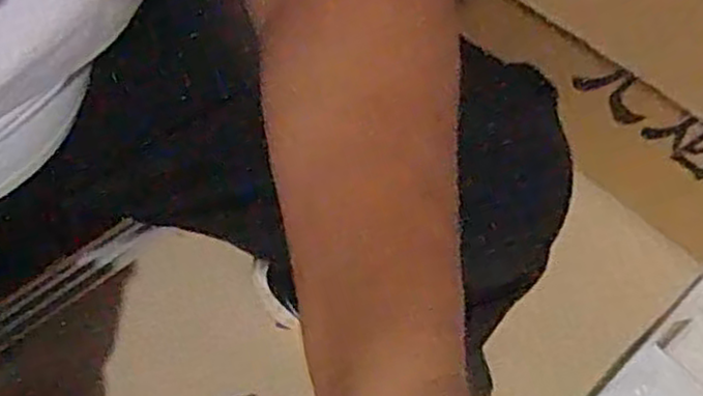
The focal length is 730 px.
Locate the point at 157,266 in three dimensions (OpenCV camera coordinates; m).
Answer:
(-0.220, 0.077, 0.782)

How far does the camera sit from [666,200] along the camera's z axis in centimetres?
89.6

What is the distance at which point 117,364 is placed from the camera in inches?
29.15

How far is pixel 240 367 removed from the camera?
76.4 centimetres

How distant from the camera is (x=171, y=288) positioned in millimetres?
779

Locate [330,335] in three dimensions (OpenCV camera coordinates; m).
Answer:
(-0.008, 0.044, 0.231)

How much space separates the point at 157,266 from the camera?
2.567 feet

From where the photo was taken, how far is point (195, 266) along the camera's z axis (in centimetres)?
78.9

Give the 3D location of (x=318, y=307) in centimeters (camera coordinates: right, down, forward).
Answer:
(-1.3, 3.8, 24.5)

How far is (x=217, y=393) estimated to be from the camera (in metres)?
0.751

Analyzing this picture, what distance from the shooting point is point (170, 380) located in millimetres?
750

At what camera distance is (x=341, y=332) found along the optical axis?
22.5cm
